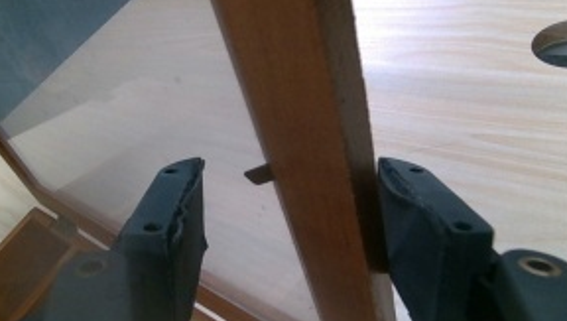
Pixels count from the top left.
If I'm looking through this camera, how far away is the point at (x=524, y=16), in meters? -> 0.318
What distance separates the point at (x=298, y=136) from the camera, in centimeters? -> 7.0
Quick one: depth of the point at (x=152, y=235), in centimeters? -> 6.9
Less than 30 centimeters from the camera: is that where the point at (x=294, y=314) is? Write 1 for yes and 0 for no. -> 1
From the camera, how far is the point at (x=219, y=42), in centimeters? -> 7.0
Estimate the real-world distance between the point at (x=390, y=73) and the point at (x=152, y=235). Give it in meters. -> 0.286
